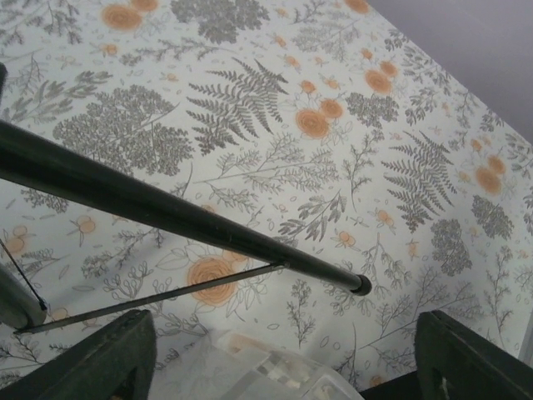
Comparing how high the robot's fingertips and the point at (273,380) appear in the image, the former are higher.
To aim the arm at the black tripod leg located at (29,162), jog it 6.2 centimeters to the left and 4.3 centimeters up.
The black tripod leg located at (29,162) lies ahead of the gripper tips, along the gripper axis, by 0.9 centimeters.
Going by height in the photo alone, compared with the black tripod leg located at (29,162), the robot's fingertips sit lower.
